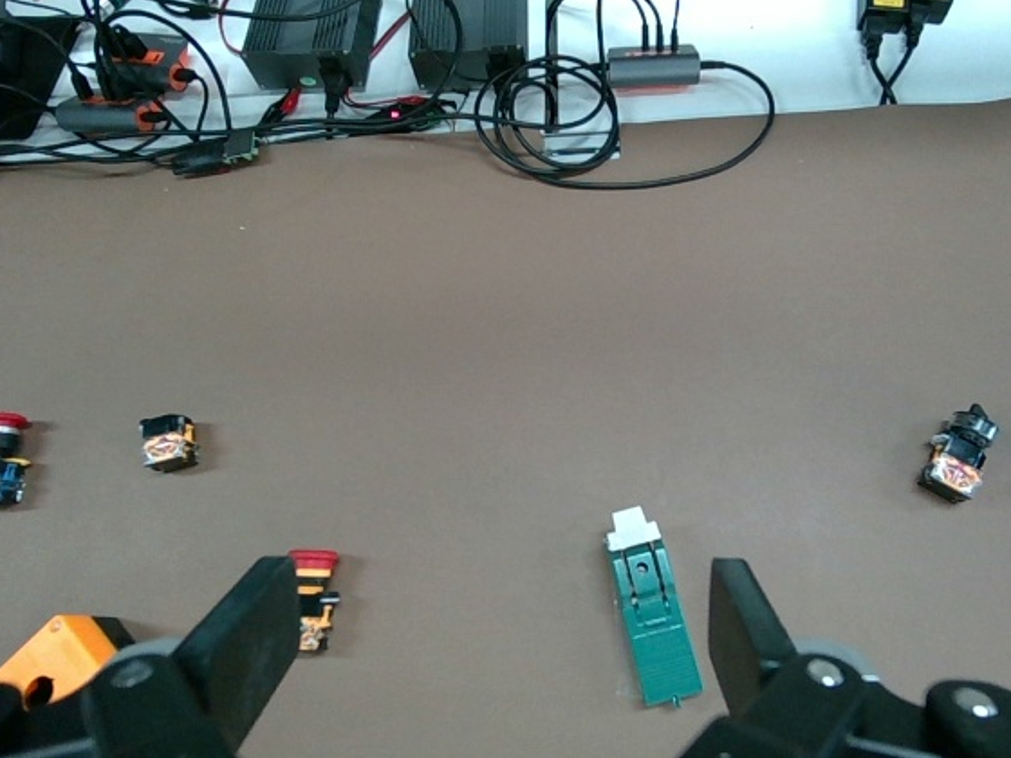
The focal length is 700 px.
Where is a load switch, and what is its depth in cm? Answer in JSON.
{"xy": [650, 623], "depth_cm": 50.4}
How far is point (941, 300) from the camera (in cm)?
62.6
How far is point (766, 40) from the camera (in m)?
0.768
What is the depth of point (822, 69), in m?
0.747
